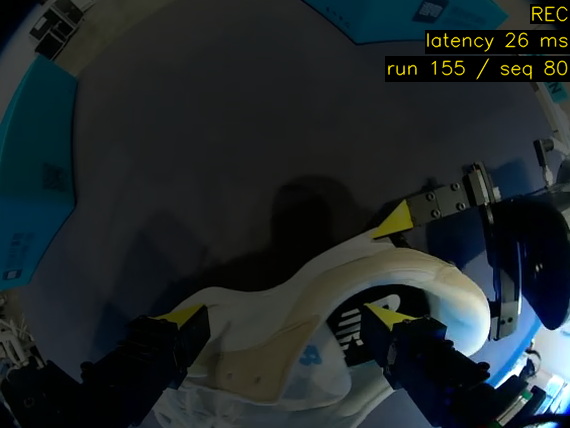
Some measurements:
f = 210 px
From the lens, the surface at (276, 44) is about 188 mm away.
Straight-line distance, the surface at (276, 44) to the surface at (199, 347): 281 mm.
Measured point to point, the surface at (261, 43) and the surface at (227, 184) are 173 mm apart.
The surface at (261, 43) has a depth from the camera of 188 mm.
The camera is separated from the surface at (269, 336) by 87 mm.
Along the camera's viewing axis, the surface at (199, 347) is 84 mm out.
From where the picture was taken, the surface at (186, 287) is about 174 mm away.
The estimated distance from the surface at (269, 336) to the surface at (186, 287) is 122 mm.
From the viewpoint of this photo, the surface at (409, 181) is 176 mm away.
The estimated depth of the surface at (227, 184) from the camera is 179 mm.
